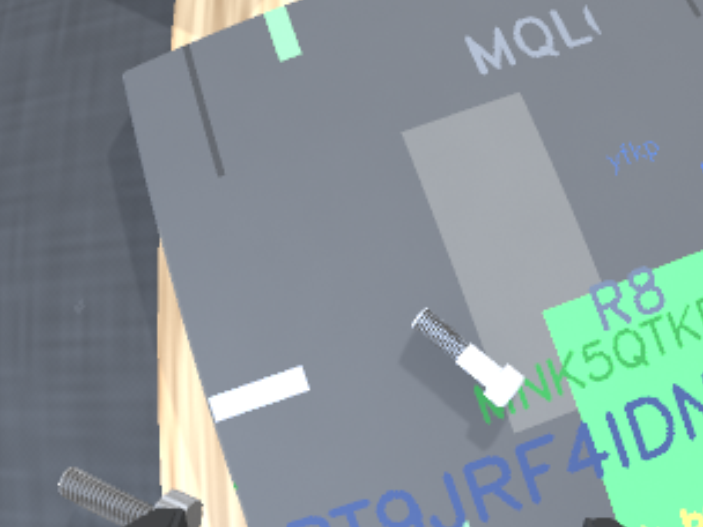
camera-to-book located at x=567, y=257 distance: 139 millimeters
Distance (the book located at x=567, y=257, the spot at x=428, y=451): 49 millimeters
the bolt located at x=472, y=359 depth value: 131 millimeters
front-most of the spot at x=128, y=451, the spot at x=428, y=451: the spot at x=428, y=451
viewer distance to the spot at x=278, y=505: 137 millimeters
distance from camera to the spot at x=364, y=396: 139 millimeters
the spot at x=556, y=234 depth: 140 millimeters
